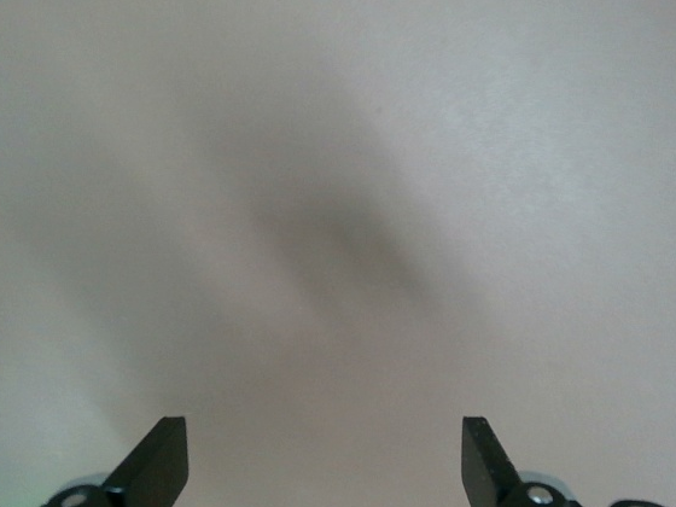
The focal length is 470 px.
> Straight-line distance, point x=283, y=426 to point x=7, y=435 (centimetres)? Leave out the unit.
26.8
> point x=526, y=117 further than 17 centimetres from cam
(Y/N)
Y.
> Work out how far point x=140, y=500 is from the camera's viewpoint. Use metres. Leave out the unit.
0.121
